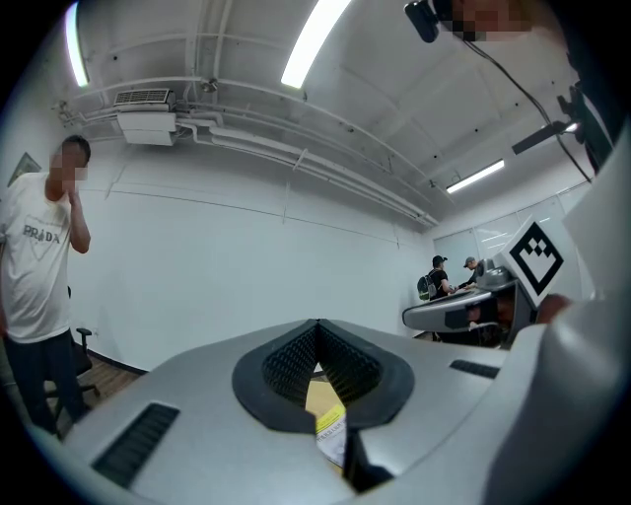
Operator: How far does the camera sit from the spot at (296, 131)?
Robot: Around 1.72 meters.
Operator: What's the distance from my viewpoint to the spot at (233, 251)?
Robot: The depth is 1.61 meters.
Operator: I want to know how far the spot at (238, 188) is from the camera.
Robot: I'd say 1.81 meters.
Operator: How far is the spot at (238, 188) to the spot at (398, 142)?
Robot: Somewhere around 3.04 meters.
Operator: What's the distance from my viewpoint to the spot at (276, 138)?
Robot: 2.12 meters or so.
